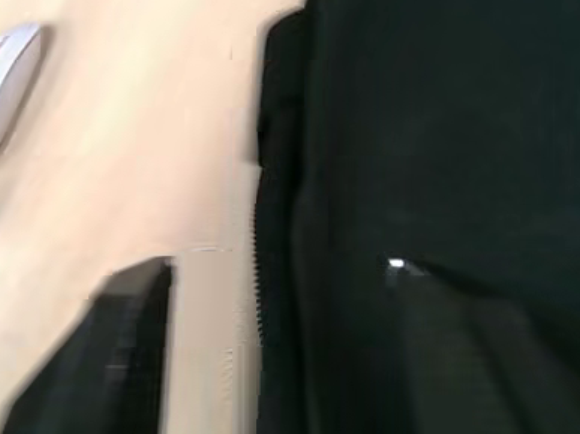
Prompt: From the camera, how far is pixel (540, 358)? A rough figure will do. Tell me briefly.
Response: In camera coordinates, pixel (540, 358) has a depth of 7 centimetres.

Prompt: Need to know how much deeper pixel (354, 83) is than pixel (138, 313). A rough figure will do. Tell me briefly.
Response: The difference in camera distance, pixel (354, 83) minus pixel (138, 313), is 10 centimetres.

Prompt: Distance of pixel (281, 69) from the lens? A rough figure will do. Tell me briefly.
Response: Measured from the camera, pixel (281, 69) is 20 centimetres away.

